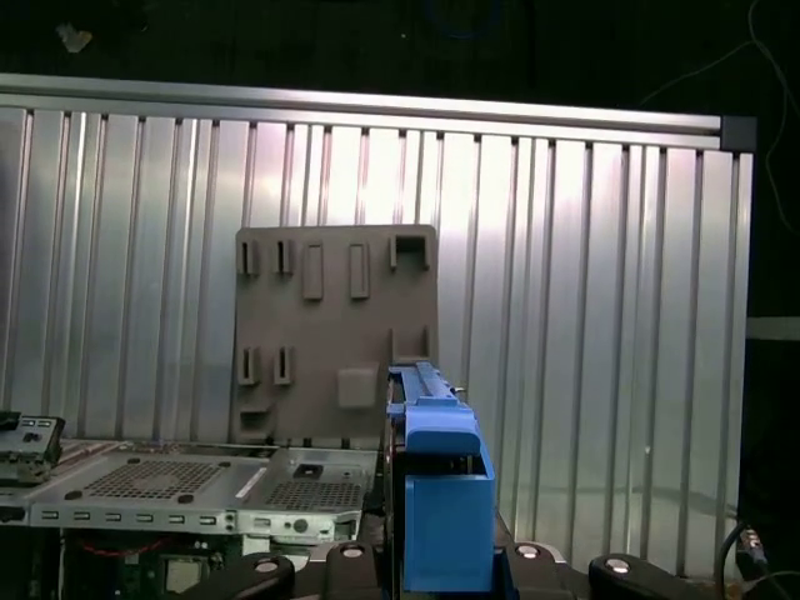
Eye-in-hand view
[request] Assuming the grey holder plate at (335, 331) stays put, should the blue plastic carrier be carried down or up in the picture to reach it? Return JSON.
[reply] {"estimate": "up"}
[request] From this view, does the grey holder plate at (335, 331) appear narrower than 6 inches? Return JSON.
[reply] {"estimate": false}
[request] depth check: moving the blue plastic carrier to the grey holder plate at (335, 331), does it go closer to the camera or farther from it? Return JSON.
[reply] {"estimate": "farther"}
